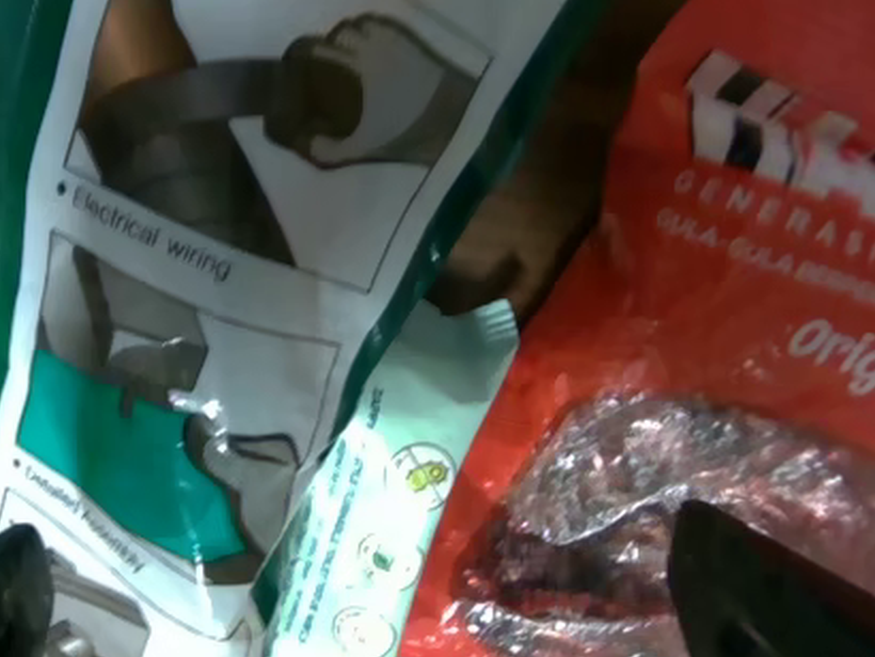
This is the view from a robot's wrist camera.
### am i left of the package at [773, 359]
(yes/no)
yes

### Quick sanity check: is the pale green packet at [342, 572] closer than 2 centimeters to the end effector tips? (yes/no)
no

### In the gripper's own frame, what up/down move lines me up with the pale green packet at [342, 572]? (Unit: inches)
Shift 1.0 inches down.

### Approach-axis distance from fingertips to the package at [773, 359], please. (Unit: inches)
Roughly 1.1 inches ahead of the tips.

